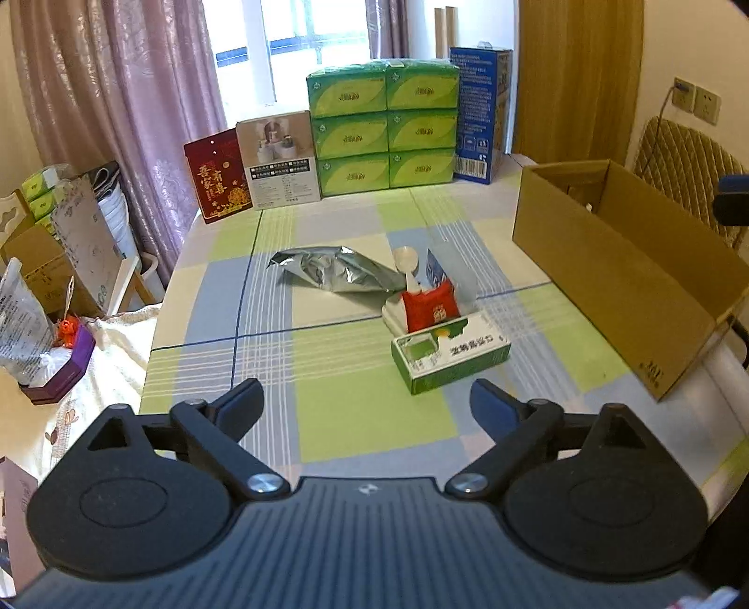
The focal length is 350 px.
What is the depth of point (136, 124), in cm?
114.0
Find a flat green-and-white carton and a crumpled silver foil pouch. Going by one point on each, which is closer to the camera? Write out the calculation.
Flat green-and-white carton: pixel (450, 352), depth ≈ 34.0 cm
Crumpled silver foil pouch: pixel (337, 271), depth ≈ 43.0 cm
Compare the depths: 34.0 < 43.0
Closer to the camera: flat green-and-white carton
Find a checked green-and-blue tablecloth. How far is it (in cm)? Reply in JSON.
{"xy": [355, 421], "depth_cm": 32.3}
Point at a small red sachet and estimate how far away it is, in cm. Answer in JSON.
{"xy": [430, 308], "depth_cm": 36.1}
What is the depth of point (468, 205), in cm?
60.8
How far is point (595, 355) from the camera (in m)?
0.349
